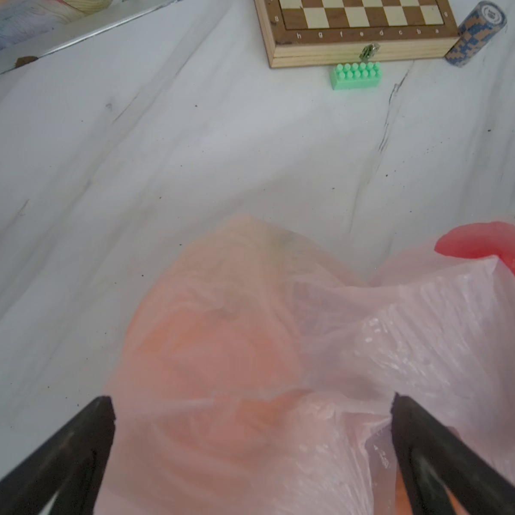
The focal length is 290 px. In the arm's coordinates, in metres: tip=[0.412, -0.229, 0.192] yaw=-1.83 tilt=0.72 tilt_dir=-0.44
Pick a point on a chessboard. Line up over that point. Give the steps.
Chessboard: at (313, 31)
Where the gripper would land: (224, 357)
Offset right in the picture ≈ 0.089 m
Offset up in the picture ≈ 0.321 m
Picture right, in the arm's axes = (cos(yaw), sin(yaw)) = (cos(-1.83), sin(-1.83)) = (-0.256, -0.967)
Picture up, in the arm's axes = (-sin(yaw), cos(yaw)) = (0.967, -0.256)
Move = offset right * picture right + offset up * picture up = 0.089 * (-0.256, -0.967) + 0.321 * (0.967, -0.256) = (0.288, -0.168) m
Target = tip + move = (0.412, -0.229) + (0.288, -0.168) = (0.700, -0.397) m
Length of the move = sqrt(0.288^2 + (-0.168)^2) = 0.333 m
Lined up before the move (within 0.02 m)? 0.333 >= 0.02, so no
